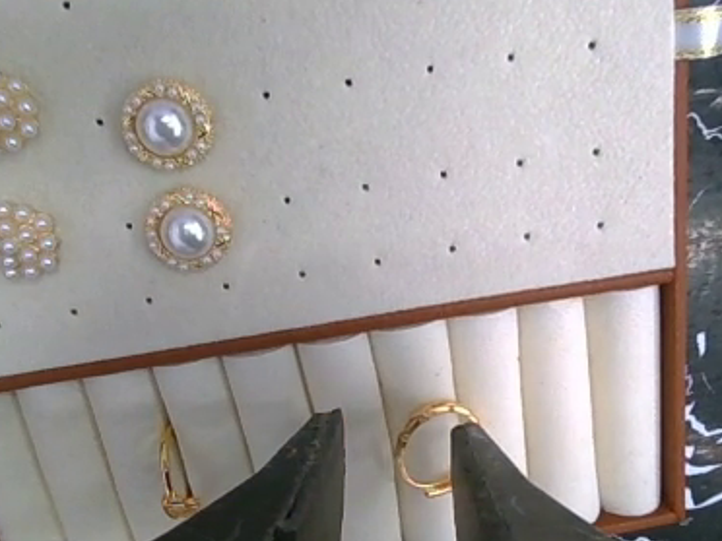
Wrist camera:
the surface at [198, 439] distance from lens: 15.7 centimeters
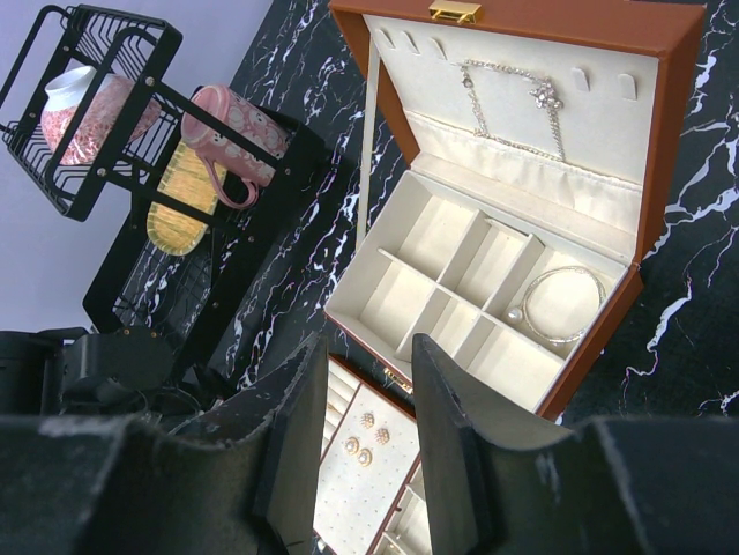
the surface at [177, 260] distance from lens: 74.2 centimeters
